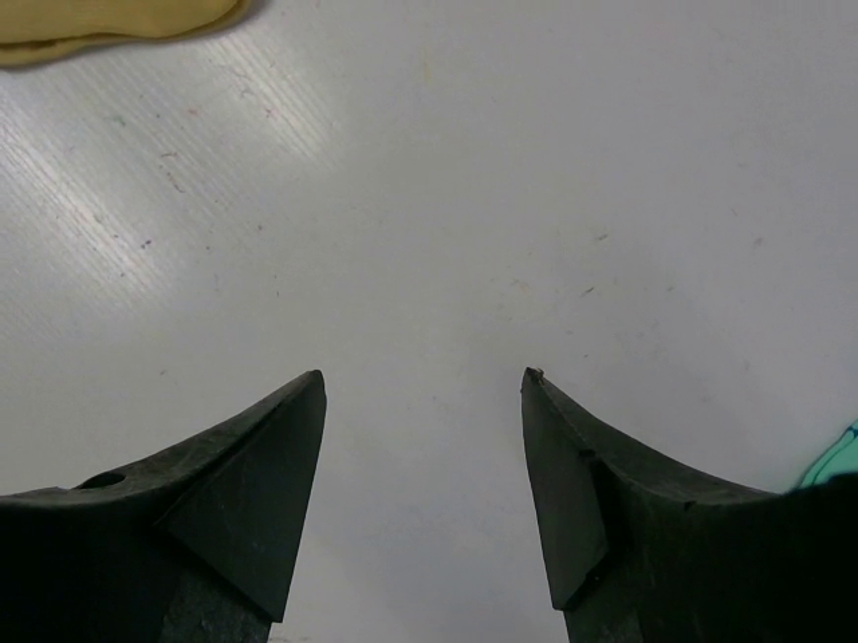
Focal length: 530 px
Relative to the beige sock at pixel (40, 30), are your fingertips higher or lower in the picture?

Lower.

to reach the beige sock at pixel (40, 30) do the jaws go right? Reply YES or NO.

NO.

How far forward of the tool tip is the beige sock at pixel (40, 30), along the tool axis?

8.0 in.

